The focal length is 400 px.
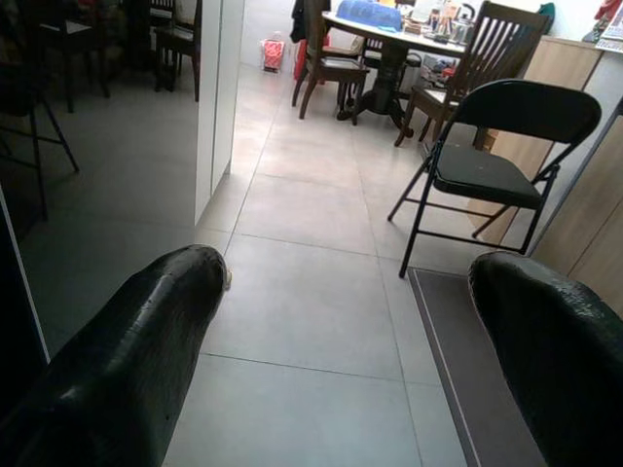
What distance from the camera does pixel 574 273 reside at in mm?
1223

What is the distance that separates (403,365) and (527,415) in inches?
41.93

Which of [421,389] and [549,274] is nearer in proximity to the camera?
[549,274]

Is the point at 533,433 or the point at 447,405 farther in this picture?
the point at 447,405

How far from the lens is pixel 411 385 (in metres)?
1.021

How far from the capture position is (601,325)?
2.57 inches

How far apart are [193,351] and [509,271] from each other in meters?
0.072

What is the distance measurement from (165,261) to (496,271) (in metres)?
0.075

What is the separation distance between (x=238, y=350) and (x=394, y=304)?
0.528 meters

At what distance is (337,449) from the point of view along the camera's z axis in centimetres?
85.9

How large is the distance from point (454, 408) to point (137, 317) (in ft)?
3.577

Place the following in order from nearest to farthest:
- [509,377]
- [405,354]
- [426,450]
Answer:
[509,377], [426,450], [405,354]

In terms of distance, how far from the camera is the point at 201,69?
100.8cm

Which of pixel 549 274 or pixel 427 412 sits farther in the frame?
pixel 427 412

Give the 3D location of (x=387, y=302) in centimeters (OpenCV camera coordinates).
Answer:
(25.6, 22.5, 127.3)

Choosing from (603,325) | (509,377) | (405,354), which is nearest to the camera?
(603,325)

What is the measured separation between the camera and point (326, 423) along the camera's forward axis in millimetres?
901

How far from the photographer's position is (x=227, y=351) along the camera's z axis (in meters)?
1.012

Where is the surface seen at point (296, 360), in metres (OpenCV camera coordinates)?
(-0.033, 0.334, 1.026)

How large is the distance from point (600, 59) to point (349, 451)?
145.3 centimetres

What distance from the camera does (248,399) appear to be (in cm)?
91.6

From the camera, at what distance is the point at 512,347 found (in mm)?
85

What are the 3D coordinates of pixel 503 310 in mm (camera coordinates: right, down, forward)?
(44, 17, 87)
